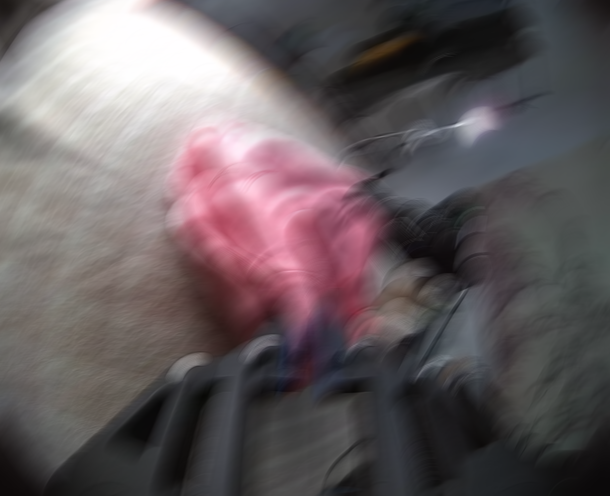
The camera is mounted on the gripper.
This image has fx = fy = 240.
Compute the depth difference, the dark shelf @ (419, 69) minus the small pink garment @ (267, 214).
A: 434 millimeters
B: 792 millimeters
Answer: A
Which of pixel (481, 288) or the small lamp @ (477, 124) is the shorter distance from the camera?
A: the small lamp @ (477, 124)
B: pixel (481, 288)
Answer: A
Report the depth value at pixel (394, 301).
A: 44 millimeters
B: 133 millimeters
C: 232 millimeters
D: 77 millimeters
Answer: C
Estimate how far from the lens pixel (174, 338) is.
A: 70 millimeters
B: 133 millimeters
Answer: B
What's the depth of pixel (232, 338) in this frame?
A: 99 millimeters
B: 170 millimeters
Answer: B
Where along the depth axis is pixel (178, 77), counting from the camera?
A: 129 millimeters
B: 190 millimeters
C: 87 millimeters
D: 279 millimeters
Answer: B
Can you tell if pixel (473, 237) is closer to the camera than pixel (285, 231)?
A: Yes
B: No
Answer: B
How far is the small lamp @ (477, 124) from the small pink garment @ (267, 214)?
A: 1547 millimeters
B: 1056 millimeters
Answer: B
